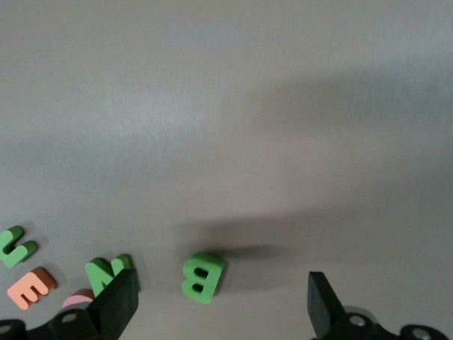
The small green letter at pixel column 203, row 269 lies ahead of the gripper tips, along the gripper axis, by 0.035 metres.
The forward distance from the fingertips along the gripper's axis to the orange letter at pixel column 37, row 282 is 0.045 metres.
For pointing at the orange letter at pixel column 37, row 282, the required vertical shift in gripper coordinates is down.
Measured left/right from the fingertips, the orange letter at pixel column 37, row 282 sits 0.139 metres left.
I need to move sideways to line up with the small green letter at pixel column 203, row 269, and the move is 0.016 metres left.
